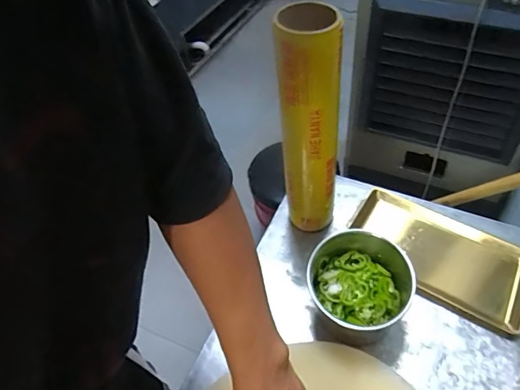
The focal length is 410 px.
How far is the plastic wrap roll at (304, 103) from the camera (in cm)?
64.6
